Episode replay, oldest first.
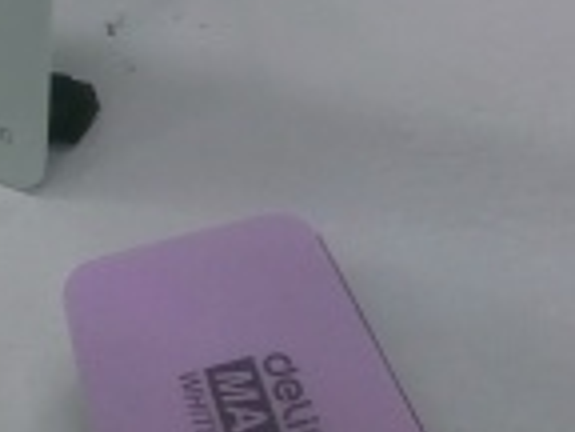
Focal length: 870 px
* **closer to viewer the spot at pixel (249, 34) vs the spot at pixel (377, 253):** the spot at pixel (377, 253)
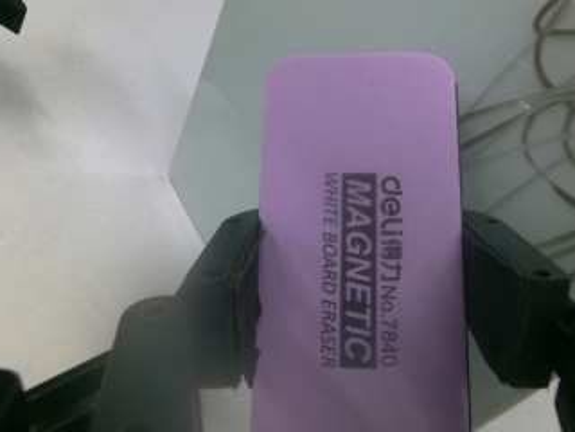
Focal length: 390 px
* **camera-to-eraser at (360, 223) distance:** 8cm
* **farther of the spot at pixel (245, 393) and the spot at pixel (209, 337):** the spot at pixel (245, 393)
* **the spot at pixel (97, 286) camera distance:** 21cm
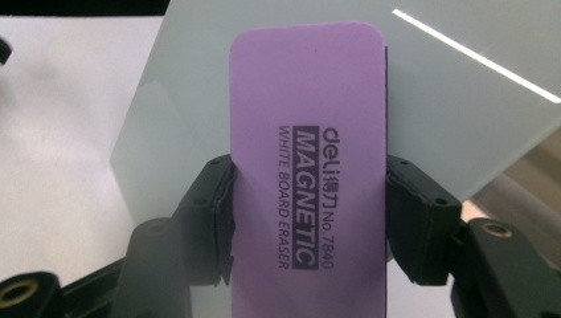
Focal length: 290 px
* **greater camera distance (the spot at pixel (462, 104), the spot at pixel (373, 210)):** the spot at pixel (462, 104)
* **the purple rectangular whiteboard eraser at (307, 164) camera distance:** 8cm
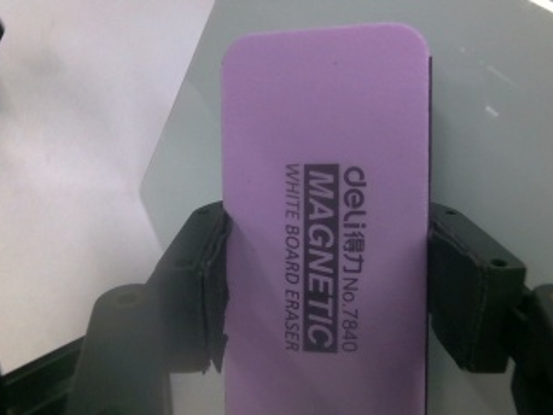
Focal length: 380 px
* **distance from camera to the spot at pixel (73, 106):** 29cm
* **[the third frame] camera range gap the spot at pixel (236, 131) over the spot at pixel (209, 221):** 2cm
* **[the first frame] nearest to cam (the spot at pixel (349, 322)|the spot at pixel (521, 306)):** the spot at pixel (349, 322)
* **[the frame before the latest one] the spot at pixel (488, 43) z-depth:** 10cm
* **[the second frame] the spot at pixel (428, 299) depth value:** 8cm
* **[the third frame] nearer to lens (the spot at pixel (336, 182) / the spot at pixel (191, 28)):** the spot at pixel (336, 182)
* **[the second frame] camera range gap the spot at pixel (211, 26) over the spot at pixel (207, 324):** 34cm
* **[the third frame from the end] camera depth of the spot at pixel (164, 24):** 40cm
